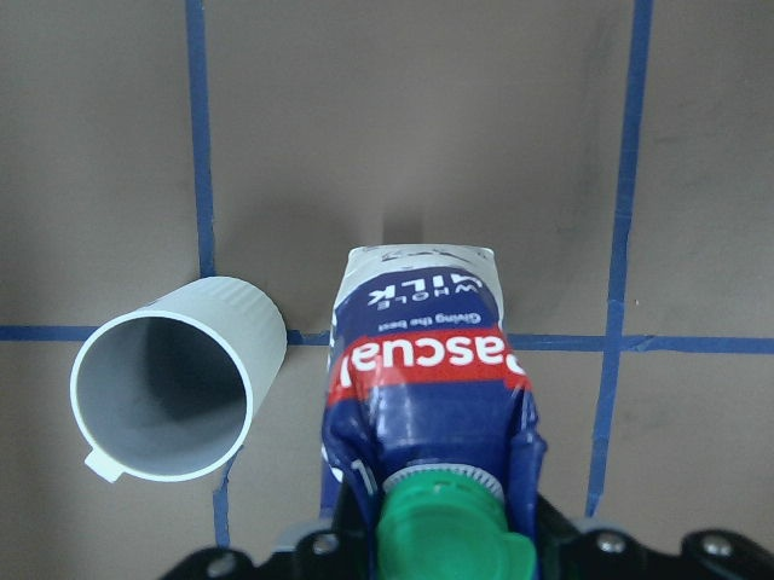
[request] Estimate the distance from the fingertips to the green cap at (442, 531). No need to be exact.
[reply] 4 cm
